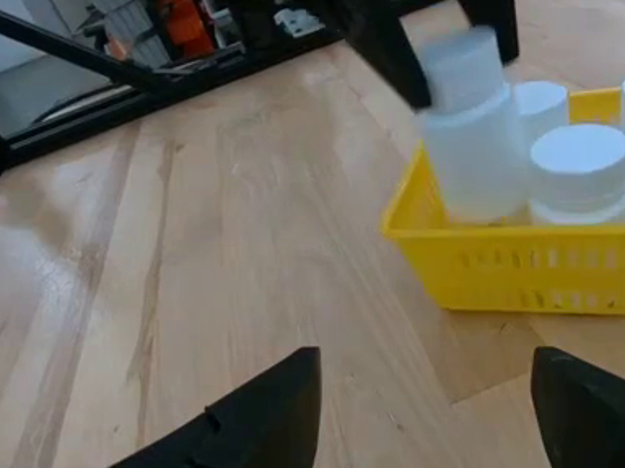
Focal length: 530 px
<question>Compute the depth of the basket at <616, 275> in camera coordinates.
a: 97 mm
b: 415 mm
c: 200 mm
d: 47 mm</question>
<answer>c: 200 mm</answer>
<question>Compute the depth of the cap at <464, 62> in camera coordinates.
a: 183 mm
b: 295 mm</question>
<answer>a: 183 mm</answer>
<question>Is the basket at <616, 275> positioned to the left or right of the gripper in this frame?
a: right
b: left</question>
<answer>a: right</answer>
<question>With a tolerance of 30 mm, is the gripper pointed at the cap at <464, 62>?
a: Yes
b: No</question>
<answer>b: No</answer>
